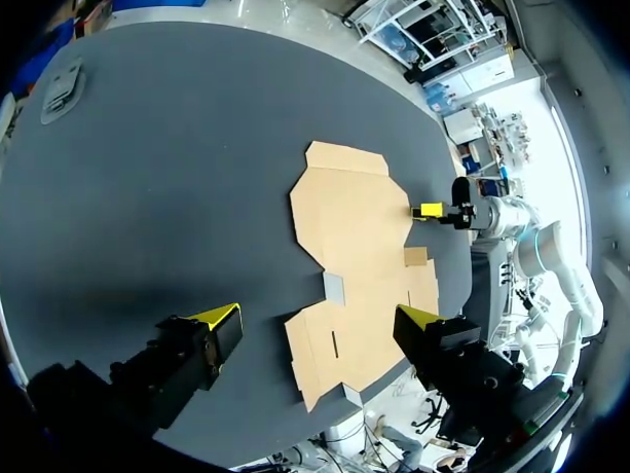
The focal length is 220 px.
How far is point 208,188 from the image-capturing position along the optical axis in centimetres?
20.6

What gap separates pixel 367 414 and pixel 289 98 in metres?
2.02

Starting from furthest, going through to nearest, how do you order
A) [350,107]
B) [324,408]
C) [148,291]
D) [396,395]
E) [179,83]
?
[396,395]
[350,107]
[324,408]
[179,83]
[148,291]

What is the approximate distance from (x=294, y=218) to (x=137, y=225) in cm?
17.8

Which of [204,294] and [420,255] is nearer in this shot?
[204,294]

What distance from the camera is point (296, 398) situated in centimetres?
22.9

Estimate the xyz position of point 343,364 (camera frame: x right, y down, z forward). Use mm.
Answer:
(41, 187, 276)

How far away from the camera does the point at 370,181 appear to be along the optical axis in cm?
35.0

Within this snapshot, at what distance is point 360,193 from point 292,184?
120mm

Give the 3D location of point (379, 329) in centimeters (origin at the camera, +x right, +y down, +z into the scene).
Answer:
(10.6, 15.4, 32.5)

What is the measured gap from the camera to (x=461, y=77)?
2.30m

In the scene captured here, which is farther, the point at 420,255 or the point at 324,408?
the point at 420,255

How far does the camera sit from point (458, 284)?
0.56 metres

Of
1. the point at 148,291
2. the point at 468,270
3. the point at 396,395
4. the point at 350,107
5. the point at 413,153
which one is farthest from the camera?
the point at 396,395

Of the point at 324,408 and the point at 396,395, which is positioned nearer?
the point at 324,408

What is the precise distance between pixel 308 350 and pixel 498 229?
18.14 inches

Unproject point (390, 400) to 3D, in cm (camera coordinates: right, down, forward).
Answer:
(67.3, 149.8, 147.0)

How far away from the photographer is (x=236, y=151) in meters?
0.23

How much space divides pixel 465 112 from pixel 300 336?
4.15m

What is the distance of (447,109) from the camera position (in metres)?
2.75

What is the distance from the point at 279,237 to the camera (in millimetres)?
247

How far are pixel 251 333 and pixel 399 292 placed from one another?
267mm

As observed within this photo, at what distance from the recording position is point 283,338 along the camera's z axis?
0.23 meters
